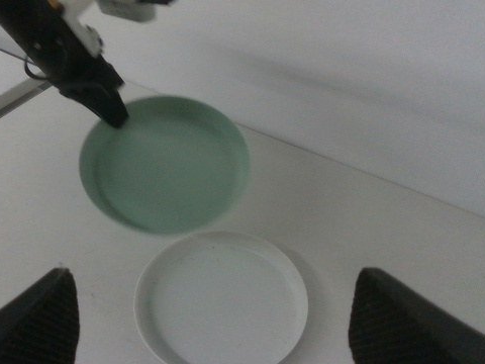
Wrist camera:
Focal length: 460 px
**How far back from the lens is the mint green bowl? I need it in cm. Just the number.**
51

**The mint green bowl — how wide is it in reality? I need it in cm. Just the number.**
18

